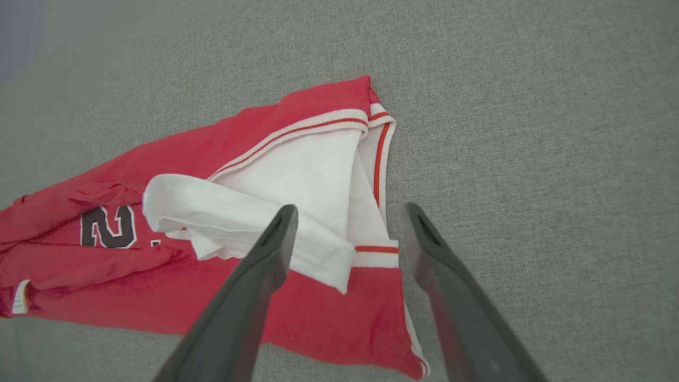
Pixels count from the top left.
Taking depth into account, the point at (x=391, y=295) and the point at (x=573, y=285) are 10 cm apart.
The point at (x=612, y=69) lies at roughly 15 cm from the camera.
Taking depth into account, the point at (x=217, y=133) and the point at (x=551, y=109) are 22 cm apart.
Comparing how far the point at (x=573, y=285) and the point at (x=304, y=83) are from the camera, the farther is the point at (x=304, y=83).
